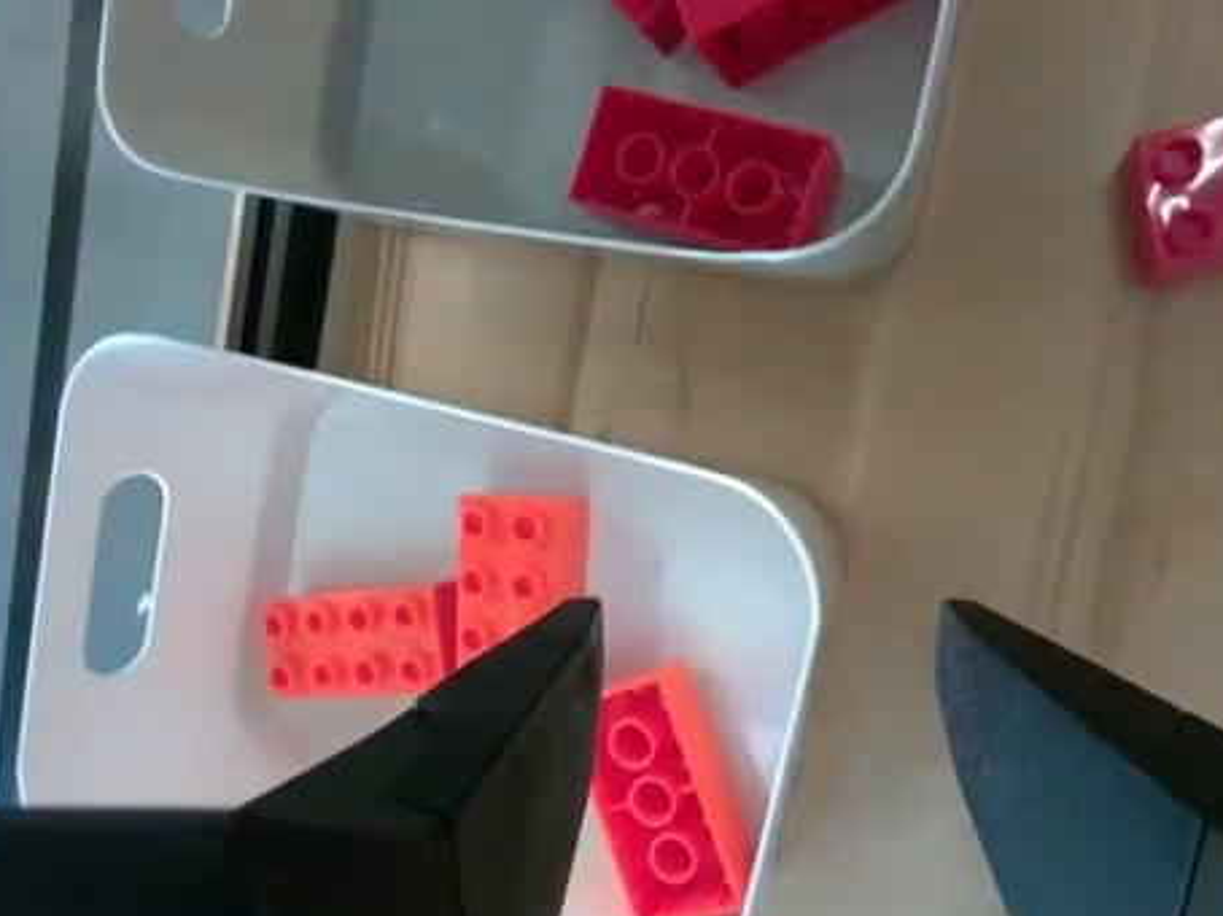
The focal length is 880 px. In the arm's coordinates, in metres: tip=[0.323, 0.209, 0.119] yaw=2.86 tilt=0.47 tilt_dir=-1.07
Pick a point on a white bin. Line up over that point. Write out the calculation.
White bin: at (189, 462)
Going straight down, the gripper lands at: (909, 556)
Error right in the picture ≈ -0.192 m
Error up in the picture ≈ 0.025 m
Picture right, in the arm's axes = (cos(yaw), sin(yaw)) = (cos(2.86), sin(2.86)) = (-0.961, 0.278)
Picture up, in the arm's axes = (-sin(yaw), cos(yaw)) = (-0.278, -0.961)
Move = error right · picture right + error up · picture up = -0.192 · (-0.961, 0.278) + 0.025 · (-0.278, -0.961) = (0.178, -0.077) m
Target = tip + move = (0.323, 0.209) + (0.178, -0.077) = (0.501, 0.132) m
Length of the move = √(0.178² + (-0.077)²) = 0.194 m
Lined up before moving (within 0.02 m)? 0.194 ≥ 0.02, so no
